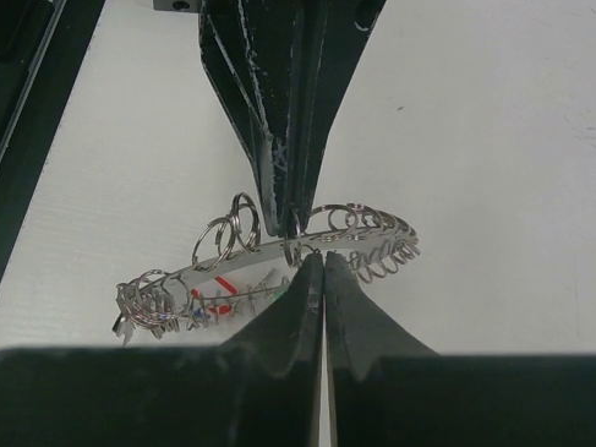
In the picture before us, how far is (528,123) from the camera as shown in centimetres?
44.5

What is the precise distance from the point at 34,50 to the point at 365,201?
0.29m

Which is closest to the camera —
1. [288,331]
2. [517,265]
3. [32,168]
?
[288,331]

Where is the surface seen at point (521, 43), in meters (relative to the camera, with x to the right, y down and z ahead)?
(0.233, -0.187, 0.475)

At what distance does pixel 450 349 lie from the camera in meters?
0.37

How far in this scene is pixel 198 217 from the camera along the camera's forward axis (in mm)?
365

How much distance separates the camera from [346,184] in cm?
39.4

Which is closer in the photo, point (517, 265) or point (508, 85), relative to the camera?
point (517, 265)

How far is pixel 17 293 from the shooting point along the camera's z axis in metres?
0.33

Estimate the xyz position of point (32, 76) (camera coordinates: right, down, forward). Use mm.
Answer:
(-207, -115, 381)

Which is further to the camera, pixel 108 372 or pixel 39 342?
pixel 39 342

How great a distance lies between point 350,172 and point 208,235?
0.419 feet

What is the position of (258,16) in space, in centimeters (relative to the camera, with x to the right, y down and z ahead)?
(-1.0, -5.6, 12.8)

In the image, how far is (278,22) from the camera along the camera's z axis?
130 millimetres

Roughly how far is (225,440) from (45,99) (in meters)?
0.41

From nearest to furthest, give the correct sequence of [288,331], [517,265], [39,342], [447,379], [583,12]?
[447,379], [288,331], [39,342], [517,265], [583,12]

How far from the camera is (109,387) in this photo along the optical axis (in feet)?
0.11

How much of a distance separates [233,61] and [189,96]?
25.7cm

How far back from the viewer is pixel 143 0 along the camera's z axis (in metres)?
0.41

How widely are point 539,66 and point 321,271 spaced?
45.3 centimetres

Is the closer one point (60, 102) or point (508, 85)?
point (60, 102)

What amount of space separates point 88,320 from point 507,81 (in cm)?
42.4

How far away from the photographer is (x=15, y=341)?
1.056ft
